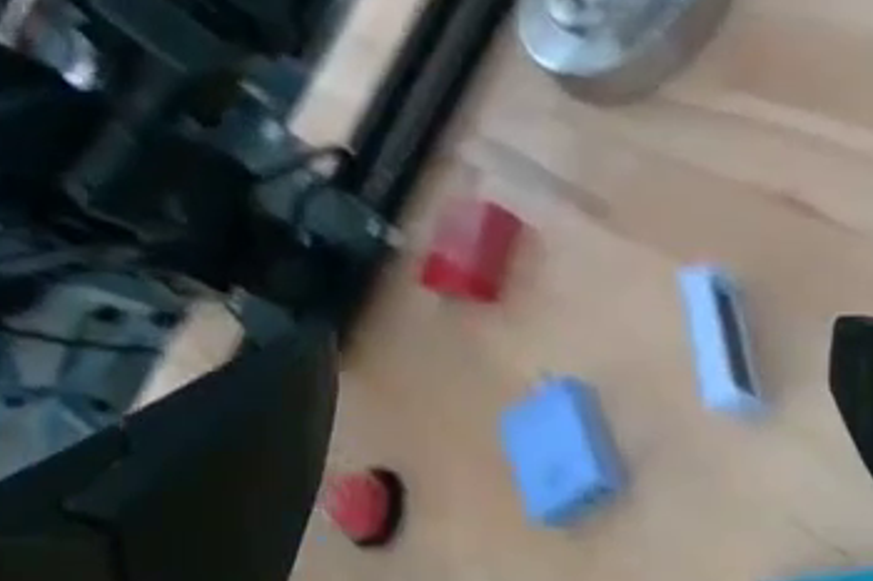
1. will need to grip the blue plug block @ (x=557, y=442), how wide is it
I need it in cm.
Roughly 4.9 cm
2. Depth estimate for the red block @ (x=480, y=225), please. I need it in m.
Roughly 0.471 m
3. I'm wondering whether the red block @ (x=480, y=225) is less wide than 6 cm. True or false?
True
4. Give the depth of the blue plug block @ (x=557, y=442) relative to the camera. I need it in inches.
Roughly 15.1 in
